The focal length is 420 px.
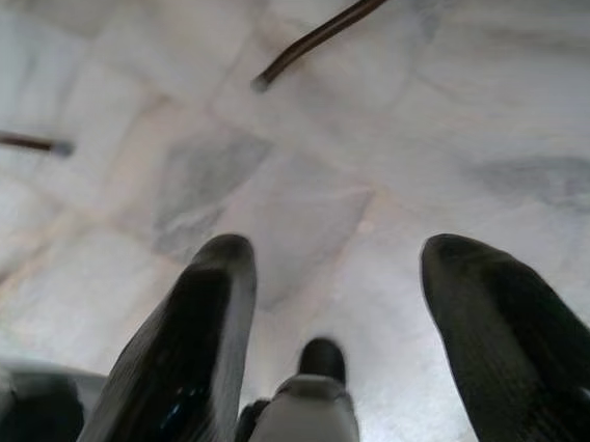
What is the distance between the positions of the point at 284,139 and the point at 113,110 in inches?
14.03

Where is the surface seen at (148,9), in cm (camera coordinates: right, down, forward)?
(-29.4, -42.3, 81.1)

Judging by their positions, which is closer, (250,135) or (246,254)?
(246,254)

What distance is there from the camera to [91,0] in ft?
2.688

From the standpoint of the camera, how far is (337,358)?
60.5 centimetres

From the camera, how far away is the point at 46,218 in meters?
0.752

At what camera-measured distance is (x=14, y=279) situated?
73.3 centimetres

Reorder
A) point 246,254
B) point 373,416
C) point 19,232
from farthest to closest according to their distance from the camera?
point 19,232 → point 373,416 → point 246,254

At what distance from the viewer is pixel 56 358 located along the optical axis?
68.8cm

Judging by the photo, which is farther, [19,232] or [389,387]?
[19,232]

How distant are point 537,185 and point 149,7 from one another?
2.543 ft

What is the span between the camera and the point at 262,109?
0.702 metres

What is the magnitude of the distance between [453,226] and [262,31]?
48.4cm

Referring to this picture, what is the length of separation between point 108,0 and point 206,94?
0.313 meters

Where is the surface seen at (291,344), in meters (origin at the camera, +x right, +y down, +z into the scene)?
(-0.006, 0.188, 0.625)

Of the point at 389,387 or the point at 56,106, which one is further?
the point at 56,106

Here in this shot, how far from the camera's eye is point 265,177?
2.210ft

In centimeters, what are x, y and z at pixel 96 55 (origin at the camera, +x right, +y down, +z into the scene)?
(-39.7, -33.1, 80.7)

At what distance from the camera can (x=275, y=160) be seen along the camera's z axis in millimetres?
676

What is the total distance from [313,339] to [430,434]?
0.208m

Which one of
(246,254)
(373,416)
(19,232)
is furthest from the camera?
(19,232)

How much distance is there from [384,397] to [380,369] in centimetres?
3.9

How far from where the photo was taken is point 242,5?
783 mm
